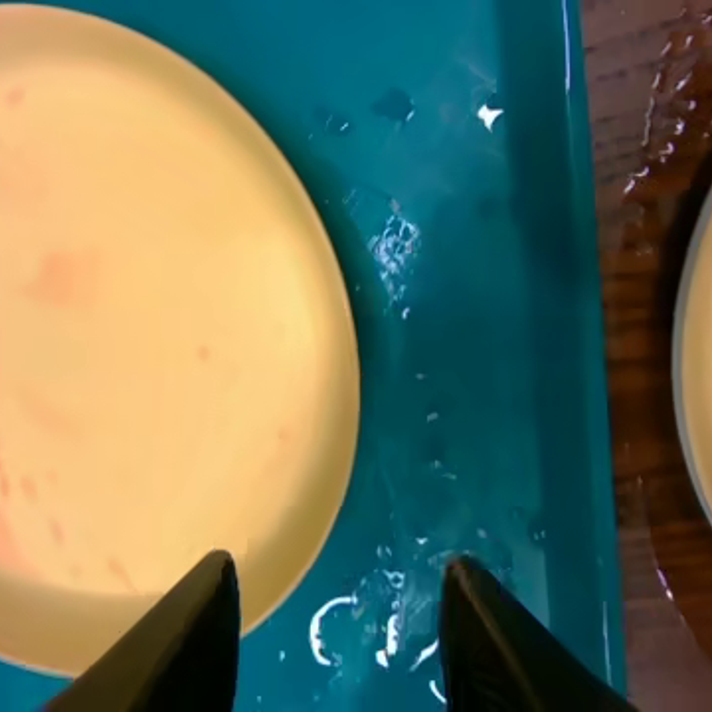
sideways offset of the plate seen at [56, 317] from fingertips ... 8.3 cm left
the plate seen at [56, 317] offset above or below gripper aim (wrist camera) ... 0.3 cm up
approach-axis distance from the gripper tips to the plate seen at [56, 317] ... 10.3 cm
